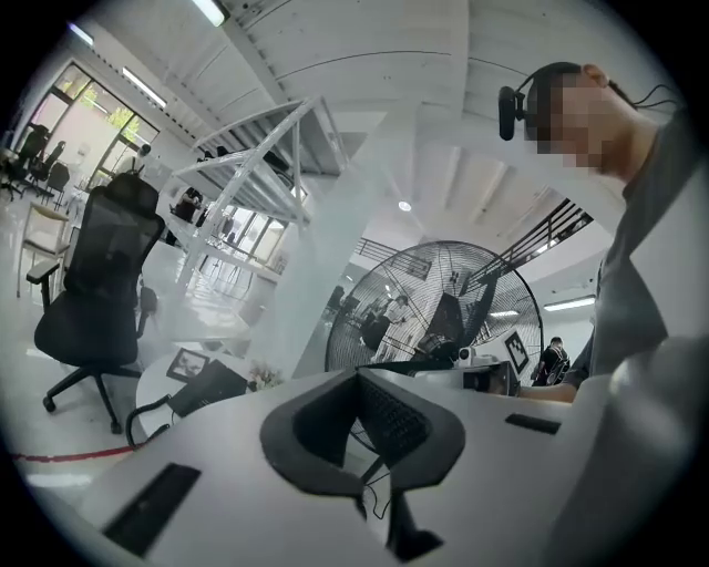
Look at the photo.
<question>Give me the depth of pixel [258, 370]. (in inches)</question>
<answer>20.2 inches</answer>
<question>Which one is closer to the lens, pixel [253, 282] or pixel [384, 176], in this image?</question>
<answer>Pixel [384, 176]</answer>
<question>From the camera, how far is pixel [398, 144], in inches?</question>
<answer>37.7 inches</answer>
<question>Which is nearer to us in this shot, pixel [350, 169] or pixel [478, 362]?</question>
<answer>Pixel [478, 362]</answer>
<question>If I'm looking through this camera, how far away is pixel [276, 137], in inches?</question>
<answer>20.0 inches</answer>
